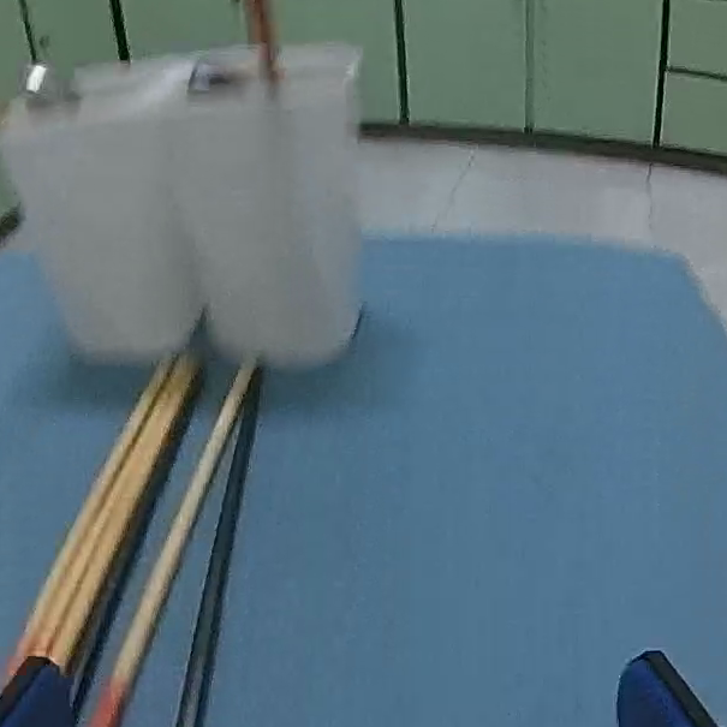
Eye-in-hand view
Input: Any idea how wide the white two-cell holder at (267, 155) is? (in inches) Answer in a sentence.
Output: It measures about 2.7 in.
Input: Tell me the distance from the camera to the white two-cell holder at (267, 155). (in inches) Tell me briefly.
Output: Around 9.8 in.
